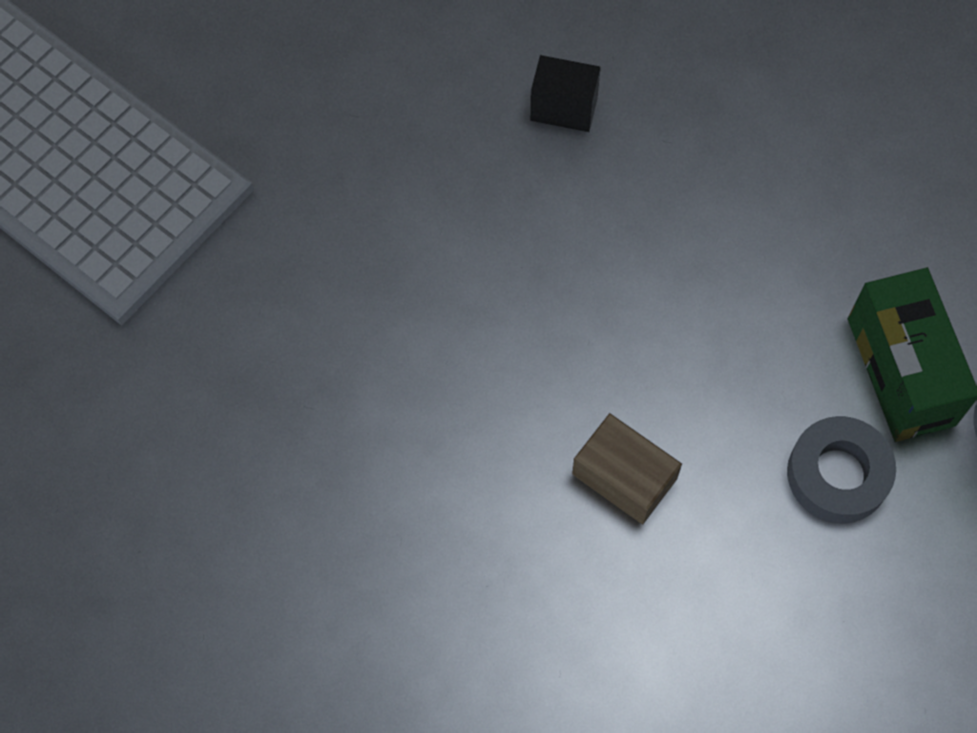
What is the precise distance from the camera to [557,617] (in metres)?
0.956

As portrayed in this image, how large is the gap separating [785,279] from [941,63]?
20.6 centimetres

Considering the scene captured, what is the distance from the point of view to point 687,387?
3.318ft

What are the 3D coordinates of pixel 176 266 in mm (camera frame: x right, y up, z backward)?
(-209, 67, -1042)

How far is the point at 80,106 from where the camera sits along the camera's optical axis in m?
1.077

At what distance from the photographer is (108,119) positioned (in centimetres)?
107.6

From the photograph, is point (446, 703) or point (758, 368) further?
point (758, 368)

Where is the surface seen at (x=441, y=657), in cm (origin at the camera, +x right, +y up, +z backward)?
(-2.9, -17.6, -94.8)

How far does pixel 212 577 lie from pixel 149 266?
0.214 metres

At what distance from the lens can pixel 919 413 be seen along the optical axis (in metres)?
0.949

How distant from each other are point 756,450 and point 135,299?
41.5 cm

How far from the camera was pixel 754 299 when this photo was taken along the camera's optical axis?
1034mm

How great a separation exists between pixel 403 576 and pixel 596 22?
42.6cm

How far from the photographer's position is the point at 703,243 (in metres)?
1.050

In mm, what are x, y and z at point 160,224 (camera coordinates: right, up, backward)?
(-219, 95, -1041)

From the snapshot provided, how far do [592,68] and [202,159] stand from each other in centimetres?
27.2

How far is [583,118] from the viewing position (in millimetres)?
1069

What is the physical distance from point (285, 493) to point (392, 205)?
0.214 m

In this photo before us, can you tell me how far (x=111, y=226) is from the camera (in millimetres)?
1045
